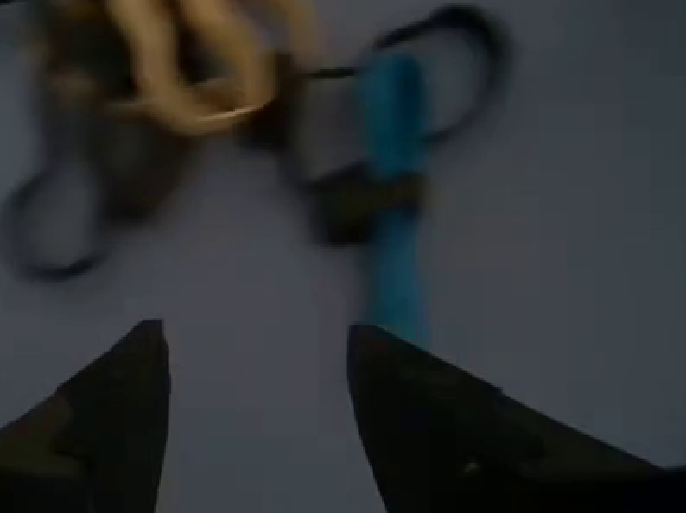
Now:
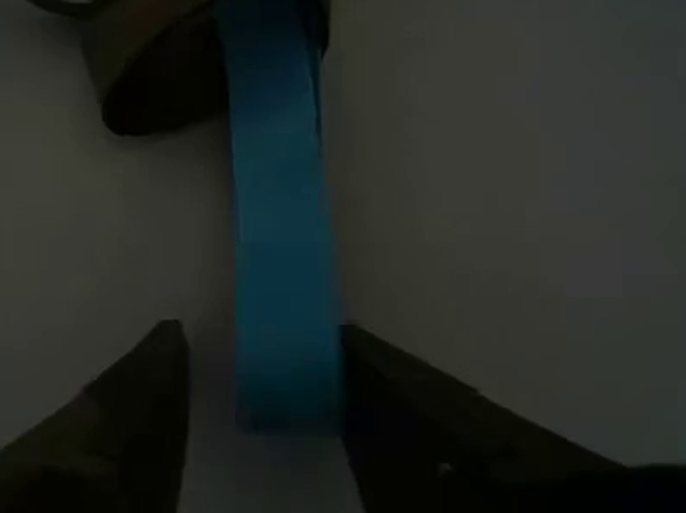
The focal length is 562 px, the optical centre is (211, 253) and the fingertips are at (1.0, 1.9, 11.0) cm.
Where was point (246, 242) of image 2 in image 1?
[377, 305]
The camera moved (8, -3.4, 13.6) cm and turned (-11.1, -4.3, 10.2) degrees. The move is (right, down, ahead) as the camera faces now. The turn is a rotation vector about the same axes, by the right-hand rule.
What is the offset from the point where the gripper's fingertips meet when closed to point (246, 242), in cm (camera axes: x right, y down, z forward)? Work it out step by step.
Same point in image 1: (377, 305)
Lens distortion: small
With the camera's turn undone = (377, 305) rotated by (11.1, 4.3, -10.2) degrees = (422, 161)
Parallax in x = 422 - 246 = 176 px
Pixels from centre = 422 - 211 = 211 px
Depth = (focal length · move right - pixels from centre · move ahead) / parallax = (562 · 8 - 211 · 13.6) / 176 = (4496 - 2869.6) / 176 = 1626.4 / 176 = 9.2 cm
Right of the camera = (x - centre x) · depth / focal length = (246 - 211) · 9.2 / 562 = 0.6 cm
Down from the camera = (y - centre y) · depth / focal length = (242 - 253) · 9.2 / 562 = -0.2 cm
Offset = (right, down, depth) - fingertips = (0.6, -0.2, 9.2) - (1.0, 1.9, 11.0) = (-0.4, -2.1, -1.8) cm
Between the fingers? no
